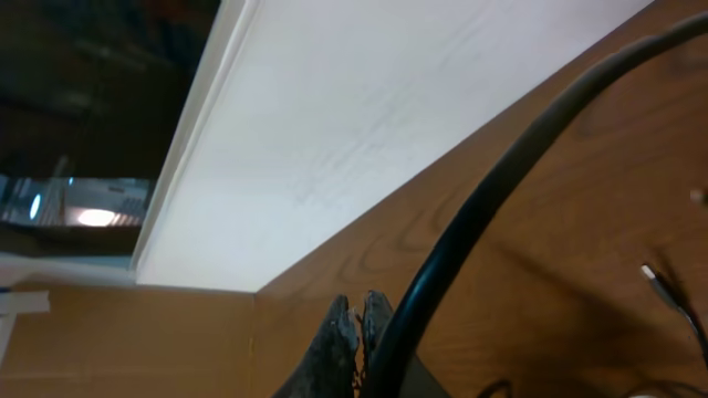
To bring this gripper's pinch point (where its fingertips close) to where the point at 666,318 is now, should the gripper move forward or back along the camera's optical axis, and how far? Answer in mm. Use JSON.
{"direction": "forward", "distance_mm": 221}

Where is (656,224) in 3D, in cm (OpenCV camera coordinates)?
(29.0, 2.6, 33.6)

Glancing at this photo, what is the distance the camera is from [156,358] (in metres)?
0.951

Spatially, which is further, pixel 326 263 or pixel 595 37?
pixel 326 263

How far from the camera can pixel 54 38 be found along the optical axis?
39.41 inches

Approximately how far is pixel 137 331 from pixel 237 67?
0.861 metres

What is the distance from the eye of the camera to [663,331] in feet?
1.038

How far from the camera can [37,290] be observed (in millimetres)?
883

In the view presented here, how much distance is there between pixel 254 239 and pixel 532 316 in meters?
0.589

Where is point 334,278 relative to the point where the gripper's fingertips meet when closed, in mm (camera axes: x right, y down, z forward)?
(-35, 144, 699)

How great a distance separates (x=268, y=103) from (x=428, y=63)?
0.205 m

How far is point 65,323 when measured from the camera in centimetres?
88.0

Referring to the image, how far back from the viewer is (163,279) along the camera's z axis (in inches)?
39.29

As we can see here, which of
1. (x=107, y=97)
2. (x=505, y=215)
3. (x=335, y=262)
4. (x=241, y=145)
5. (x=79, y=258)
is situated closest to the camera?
(x=505, y=215)

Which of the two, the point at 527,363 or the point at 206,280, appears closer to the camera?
the point at 527,363

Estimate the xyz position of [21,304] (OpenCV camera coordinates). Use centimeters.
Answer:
(-79.4, 25.9, 85.8)

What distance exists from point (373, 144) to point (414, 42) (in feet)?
0.593

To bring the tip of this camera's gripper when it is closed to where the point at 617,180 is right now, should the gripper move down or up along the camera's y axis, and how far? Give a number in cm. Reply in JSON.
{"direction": "up", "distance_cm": 5.2}

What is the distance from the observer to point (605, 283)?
1.182 ft

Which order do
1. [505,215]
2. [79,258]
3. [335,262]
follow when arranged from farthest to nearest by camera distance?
[79,258], [335,262], [505,215]

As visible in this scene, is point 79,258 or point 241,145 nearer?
point 241,145

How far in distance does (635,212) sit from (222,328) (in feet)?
3.486

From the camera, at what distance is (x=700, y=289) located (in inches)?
11.91

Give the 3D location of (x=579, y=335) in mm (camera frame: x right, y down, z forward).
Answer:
(238, 144, 370)

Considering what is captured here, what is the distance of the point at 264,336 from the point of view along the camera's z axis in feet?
3.410

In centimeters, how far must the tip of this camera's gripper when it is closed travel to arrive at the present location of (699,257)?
36.9

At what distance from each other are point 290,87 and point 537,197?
333 millimetres
